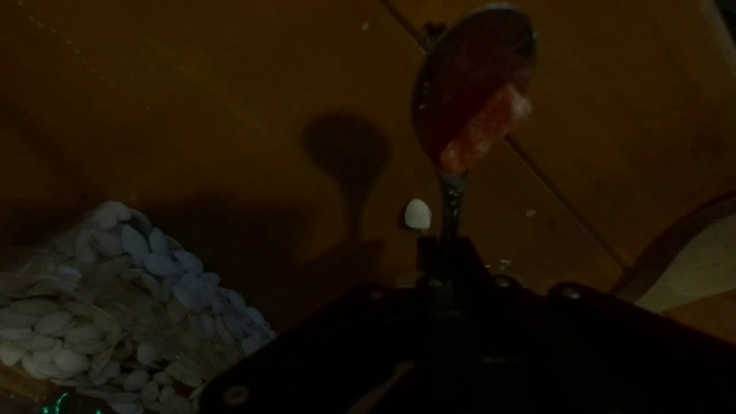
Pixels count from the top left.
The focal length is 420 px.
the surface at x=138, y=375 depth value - 242mm
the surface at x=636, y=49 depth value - 165mm
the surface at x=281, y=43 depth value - 168mm
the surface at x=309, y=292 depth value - 255mm
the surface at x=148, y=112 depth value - 187mm
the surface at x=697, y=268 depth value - 222mm
